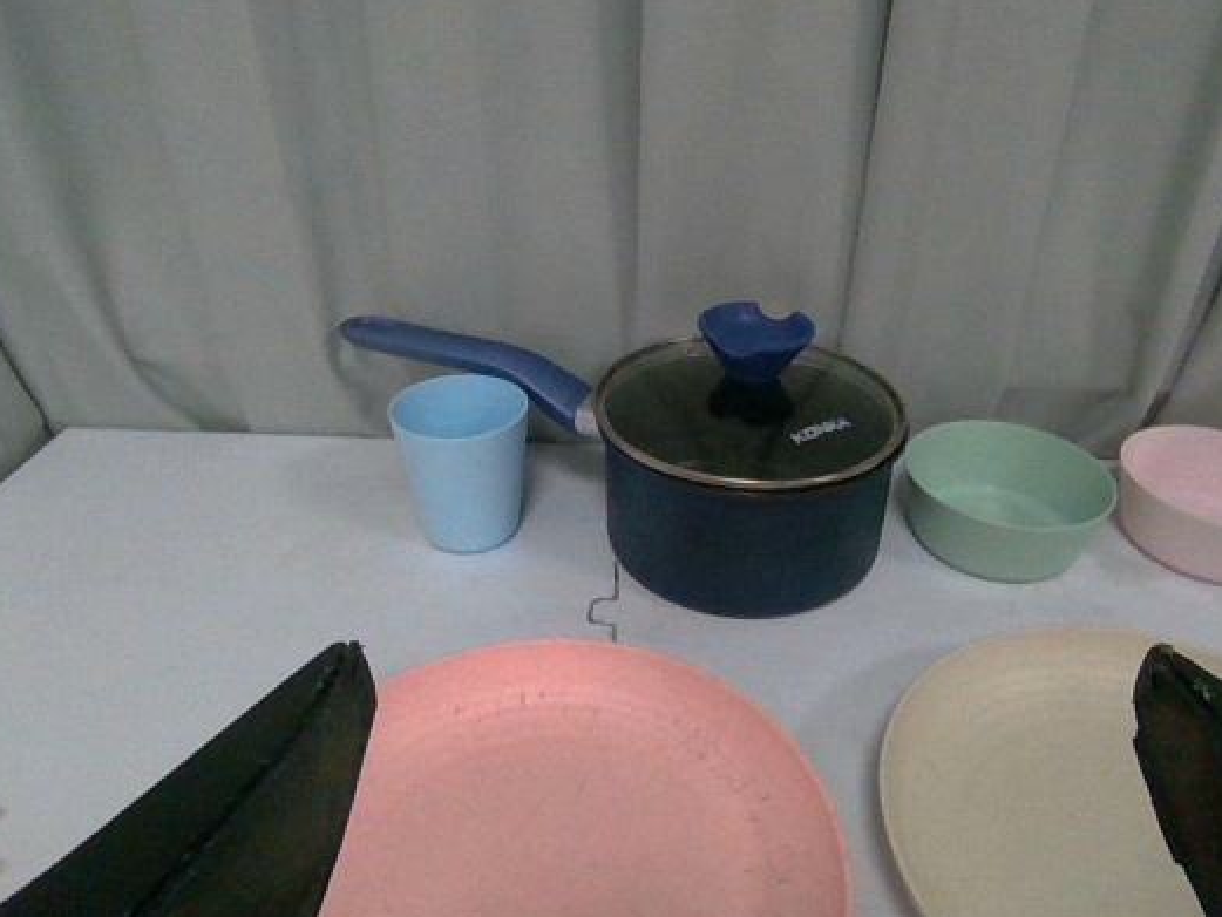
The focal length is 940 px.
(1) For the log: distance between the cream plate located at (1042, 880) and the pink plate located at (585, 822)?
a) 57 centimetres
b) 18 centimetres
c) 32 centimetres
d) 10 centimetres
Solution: b
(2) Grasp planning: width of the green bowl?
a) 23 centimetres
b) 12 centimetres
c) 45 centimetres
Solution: b
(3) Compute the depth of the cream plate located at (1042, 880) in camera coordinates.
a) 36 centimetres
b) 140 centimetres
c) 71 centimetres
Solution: a
